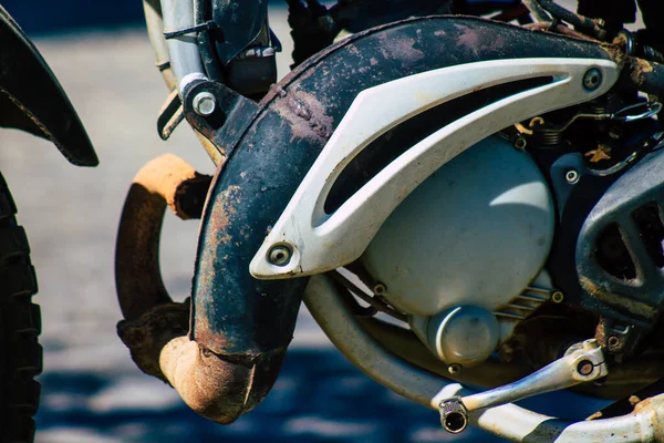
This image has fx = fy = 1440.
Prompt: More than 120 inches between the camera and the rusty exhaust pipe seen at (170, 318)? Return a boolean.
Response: false

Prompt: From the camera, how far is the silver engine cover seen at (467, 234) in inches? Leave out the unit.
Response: 44.0

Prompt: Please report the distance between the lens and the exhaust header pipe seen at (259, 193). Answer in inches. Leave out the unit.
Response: 41.4

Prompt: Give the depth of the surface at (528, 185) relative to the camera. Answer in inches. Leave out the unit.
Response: 44.3

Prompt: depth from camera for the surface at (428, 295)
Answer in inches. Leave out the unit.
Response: 44.7

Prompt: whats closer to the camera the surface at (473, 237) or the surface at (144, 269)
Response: surface at (473, 237)

